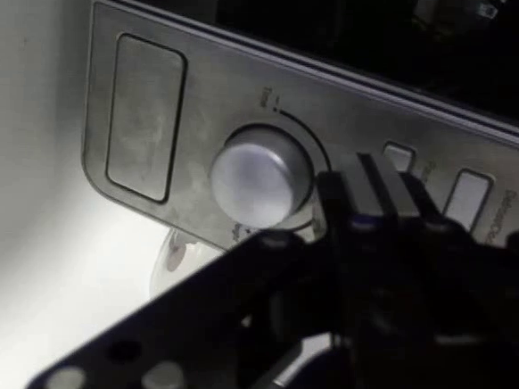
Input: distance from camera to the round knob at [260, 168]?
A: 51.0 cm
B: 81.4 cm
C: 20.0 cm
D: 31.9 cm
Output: C
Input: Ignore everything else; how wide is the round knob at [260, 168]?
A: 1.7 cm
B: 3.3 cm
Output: B
